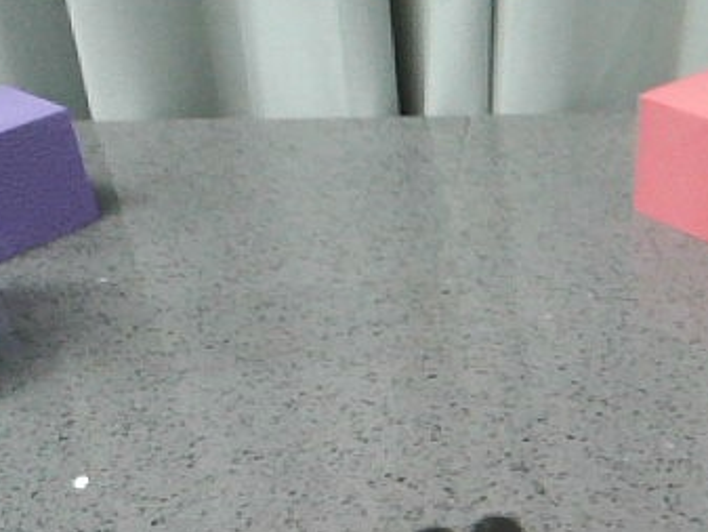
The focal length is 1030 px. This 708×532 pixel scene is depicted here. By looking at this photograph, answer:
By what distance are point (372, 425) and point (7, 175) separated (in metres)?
0.236

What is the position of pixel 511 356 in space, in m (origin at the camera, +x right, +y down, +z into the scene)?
(0.062, 0.036, 0.405)

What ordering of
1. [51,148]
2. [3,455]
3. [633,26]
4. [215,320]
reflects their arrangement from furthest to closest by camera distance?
1. [633,26]
2. [51,148]
3. [215,320]
4. [3,455]

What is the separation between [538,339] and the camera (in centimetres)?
41.3

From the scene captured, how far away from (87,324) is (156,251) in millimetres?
66

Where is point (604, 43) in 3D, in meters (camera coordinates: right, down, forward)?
(0.149, -0.133, 0.615)

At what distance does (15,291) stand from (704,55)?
0.413 m

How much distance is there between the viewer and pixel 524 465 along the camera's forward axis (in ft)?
1.136

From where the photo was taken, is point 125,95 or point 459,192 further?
point 125,95

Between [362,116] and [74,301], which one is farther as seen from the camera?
[362,116]

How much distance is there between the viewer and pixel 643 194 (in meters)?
0.496

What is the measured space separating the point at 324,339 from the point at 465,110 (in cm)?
25.4

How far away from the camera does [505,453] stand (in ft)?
1.158

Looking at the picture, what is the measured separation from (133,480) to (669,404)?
0.629ft

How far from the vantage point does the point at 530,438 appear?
0.358m

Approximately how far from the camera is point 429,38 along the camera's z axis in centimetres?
62.5

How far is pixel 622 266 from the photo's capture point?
45.7cm

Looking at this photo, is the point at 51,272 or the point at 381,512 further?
the point at 51,272

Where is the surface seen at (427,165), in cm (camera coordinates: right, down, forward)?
(4.1, -5.6, 57.4)

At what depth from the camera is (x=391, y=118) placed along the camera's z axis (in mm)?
641

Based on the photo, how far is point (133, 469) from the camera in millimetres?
370

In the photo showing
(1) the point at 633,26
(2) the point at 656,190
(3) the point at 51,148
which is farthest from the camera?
(1) the point at 633,26
